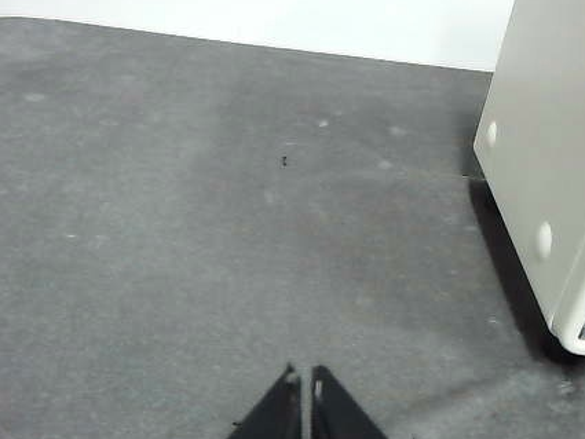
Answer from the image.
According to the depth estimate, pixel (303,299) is 32.4 centimeters from the camera.
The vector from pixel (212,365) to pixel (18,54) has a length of 43.2 centimeters.
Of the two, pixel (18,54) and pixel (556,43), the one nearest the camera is pixel (556,43).
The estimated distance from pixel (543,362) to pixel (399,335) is 7.0 centimeters.
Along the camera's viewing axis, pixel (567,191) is 27.5 centimeters out.
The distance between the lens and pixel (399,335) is 30.8 centimeters.
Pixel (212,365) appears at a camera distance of 27.9 centimeters.
